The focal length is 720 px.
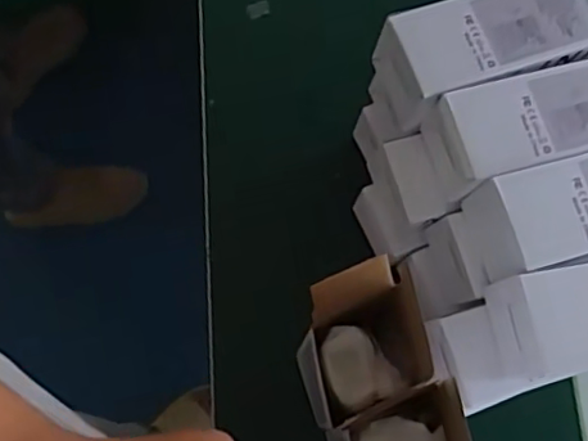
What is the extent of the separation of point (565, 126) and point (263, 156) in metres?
0.306

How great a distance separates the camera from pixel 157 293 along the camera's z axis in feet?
5.056

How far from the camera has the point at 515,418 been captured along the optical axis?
57.4 cm

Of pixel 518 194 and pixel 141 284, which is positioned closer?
pixel 518 194

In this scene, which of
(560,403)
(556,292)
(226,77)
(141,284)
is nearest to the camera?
(556,292)

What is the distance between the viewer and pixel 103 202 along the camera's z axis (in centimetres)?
139.3

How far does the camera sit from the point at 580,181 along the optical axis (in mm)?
446

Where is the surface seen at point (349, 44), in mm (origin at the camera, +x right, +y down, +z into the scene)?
(54, -170, 694)

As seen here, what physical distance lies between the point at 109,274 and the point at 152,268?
89mm

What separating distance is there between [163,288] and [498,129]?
1.178 meters

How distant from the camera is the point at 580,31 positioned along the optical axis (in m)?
0.484

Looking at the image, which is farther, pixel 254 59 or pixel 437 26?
pixel 254 59

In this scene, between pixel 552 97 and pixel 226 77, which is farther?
pixel 226 77

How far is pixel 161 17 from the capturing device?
166.6 cm

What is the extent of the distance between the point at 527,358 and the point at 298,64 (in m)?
0.368

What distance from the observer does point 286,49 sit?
0.692 m

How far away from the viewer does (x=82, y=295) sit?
4.938 feet

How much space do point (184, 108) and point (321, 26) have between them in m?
0.980

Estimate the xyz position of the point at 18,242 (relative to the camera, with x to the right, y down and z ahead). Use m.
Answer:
(-0.546, 0.043, 1.434)

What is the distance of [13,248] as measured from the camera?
56.62 inches

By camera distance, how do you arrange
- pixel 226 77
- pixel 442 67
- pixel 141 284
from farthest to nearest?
pixel 141 284
pixel 226 77
pixel 442 67

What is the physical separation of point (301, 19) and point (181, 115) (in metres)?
0.960

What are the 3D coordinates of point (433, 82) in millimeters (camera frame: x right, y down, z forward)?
(90, -89, 464)
